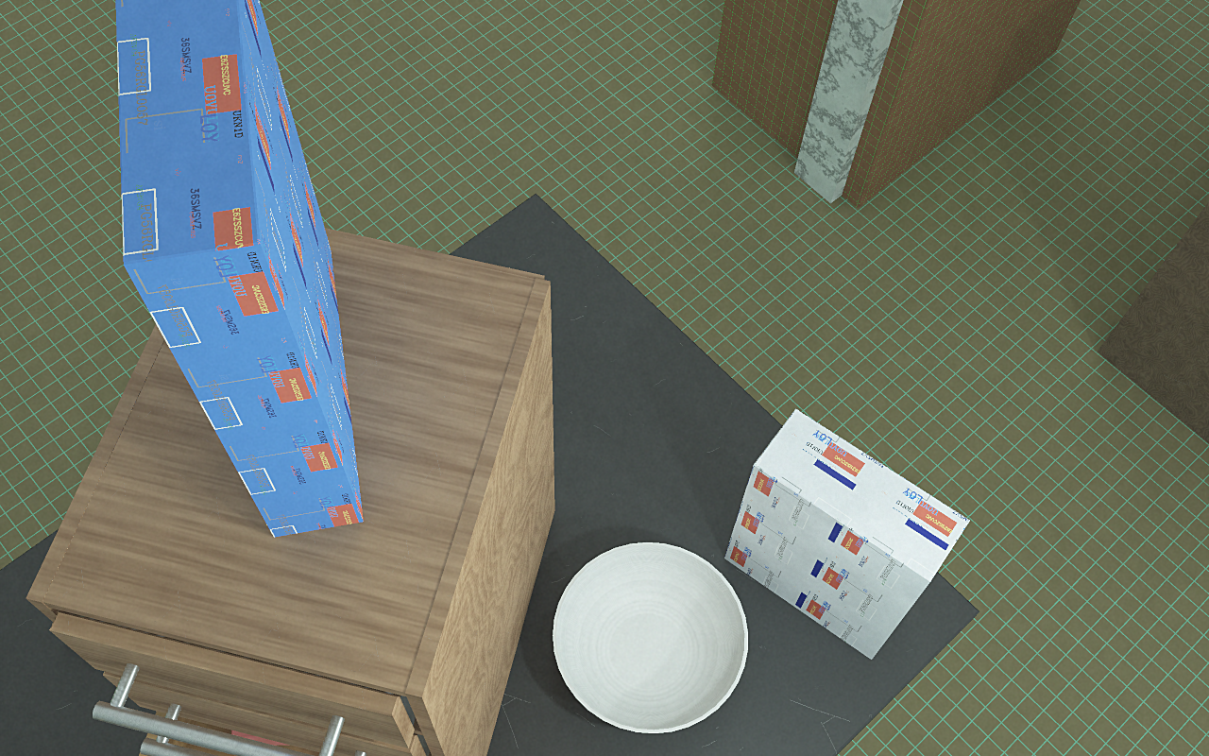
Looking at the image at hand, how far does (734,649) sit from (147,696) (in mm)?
486

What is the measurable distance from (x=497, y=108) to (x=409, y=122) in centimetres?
17.2

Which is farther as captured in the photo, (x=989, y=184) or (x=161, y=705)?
(x=989, y=184)

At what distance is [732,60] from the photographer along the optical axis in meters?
2.430

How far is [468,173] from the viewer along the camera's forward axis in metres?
2.426

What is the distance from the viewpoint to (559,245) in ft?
4.399

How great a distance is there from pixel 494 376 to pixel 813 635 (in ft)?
1.580

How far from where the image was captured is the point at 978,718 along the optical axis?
1.964m

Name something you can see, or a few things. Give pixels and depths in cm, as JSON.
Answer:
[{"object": "box", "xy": [840, 533], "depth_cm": 99.1}]

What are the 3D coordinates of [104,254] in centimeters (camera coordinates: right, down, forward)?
(-90.3, -22.3, 231.9)

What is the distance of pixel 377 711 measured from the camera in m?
0.726

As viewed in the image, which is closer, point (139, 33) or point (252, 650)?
point (139, 33)

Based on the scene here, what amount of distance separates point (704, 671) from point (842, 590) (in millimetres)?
146

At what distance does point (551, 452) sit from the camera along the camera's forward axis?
106.8cm

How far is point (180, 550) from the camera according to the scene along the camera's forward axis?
75.5 centimetres

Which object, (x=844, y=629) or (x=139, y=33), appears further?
(x=844, y=629)

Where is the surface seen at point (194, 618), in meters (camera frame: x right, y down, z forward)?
(-0.235, 0.138, 0.736)

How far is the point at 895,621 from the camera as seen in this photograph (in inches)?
41.22
